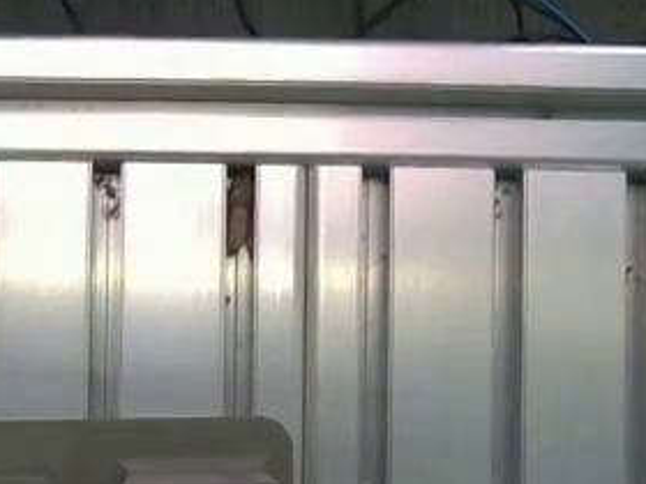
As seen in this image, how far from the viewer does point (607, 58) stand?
301 millimetres

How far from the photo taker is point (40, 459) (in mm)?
246

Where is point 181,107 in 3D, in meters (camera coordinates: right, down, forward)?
(-0.043, -0.041, 0.281)

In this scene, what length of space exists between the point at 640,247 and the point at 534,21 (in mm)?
978

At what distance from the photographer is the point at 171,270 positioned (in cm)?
27.1

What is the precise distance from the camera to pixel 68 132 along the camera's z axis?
272 mm

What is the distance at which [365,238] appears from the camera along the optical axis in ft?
0.934

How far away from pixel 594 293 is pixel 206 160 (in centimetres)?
12.3

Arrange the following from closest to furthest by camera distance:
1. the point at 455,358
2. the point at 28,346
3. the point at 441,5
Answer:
1. the point at 28,346
2. the point at 455,358
3. the point at 441,5

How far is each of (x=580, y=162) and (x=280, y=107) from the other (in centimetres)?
9.2

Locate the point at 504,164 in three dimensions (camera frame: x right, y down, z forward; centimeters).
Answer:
(5.3, -2.2, 29.3)

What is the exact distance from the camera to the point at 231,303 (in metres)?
0.276

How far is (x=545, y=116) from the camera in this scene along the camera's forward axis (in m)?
0.303

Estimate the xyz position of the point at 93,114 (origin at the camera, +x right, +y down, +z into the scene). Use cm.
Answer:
(-6.9, -3.9, 27.5)

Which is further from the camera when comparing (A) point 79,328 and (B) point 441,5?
(B) point 441,5

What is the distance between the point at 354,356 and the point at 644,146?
10.8 centimetres

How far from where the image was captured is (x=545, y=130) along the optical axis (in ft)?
0.971

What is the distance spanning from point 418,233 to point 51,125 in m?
0.115

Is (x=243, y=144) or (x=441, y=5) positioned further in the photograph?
(x=441, y=5)

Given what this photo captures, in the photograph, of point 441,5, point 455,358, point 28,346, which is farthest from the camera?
point 441,5

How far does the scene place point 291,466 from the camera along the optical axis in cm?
26.3

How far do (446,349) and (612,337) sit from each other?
5.0 cm

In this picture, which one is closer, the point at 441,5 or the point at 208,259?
the point at 208,259
